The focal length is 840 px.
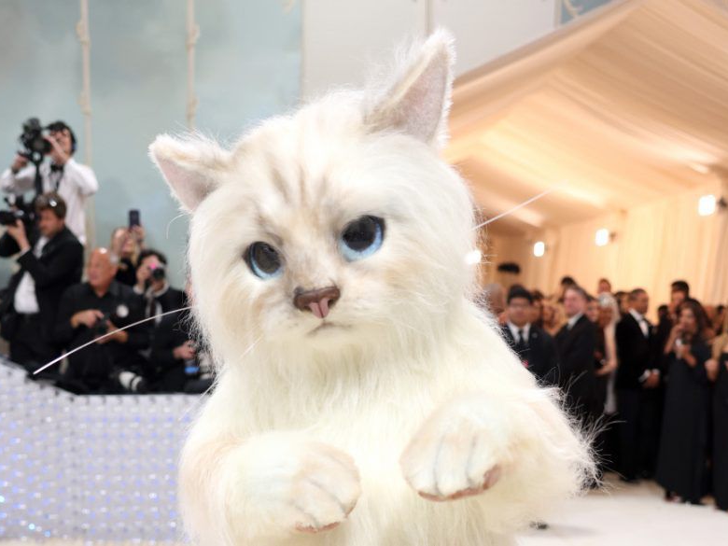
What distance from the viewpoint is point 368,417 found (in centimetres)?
121

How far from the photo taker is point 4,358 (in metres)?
4.15

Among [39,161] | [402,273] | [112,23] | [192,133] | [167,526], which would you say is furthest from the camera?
[112,23]

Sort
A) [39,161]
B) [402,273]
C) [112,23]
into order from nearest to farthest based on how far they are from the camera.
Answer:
[402,273] < [39,161] < [112,23]

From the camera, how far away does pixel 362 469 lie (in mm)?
1178

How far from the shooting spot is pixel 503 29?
19.8 ft

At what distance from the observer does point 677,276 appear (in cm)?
961

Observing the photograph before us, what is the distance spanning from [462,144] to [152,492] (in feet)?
14.8

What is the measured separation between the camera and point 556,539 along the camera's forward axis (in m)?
4.44

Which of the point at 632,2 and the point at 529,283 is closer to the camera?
the point at 632,2

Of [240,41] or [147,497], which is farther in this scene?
[240,41]

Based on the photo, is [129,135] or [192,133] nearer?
[192,133]

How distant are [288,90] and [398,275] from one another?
539cm

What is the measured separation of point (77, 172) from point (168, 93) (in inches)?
67.2

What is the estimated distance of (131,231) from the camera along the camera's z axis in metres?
5.15

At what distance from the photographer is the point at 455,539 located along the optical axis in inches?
46.9

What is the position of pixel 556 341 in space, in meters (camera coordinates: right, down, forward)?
(1.31, 0.46, 5.70)

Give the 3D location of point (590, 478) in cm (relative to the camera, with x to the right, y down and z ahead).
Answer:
(38, 35, 143)

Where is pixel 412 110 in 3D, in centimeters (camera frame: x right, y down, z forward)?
(7, -24, 126)

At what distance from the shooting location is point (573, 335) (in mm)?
5601

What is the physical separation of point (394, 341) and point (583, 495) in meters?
0.48

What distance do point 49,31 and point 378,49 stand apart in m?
2.49

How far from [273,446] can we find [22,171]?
4.39 meters
